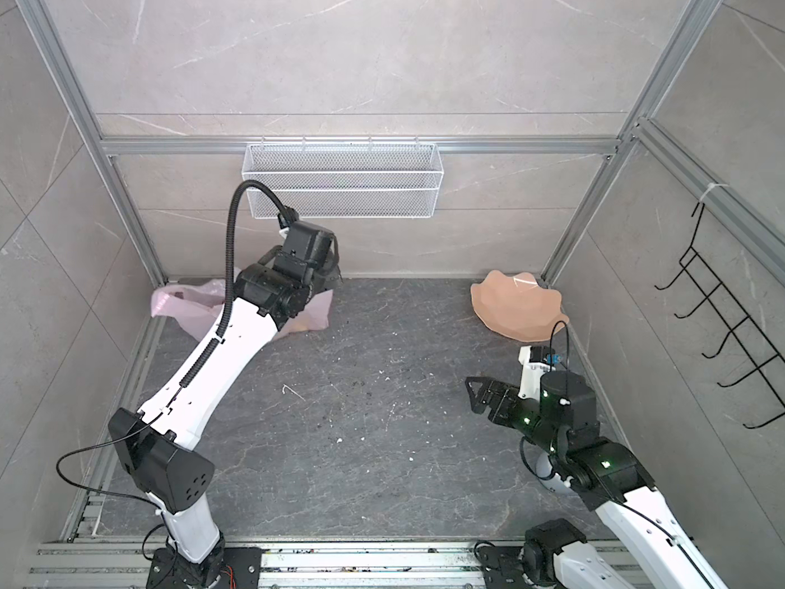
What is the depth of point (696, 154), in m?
0.773
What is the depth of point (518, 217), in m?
1.104
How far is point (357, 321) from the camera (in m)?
1.124
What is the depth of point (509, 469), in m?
0.876
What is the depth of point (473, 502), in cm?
83.3
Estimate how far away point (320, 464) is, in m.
0.877
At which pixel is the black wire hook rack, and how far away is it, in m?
(765, 358), 0.647 m
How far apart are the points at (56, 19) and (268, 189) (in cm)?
58.1
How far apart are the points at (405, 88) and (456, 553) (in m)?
0.931
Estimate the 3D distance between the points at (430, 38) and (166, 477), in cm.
85.7
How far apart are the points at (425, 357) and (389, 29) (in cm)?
72.0
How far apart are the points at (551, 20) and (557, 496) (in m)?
0.924
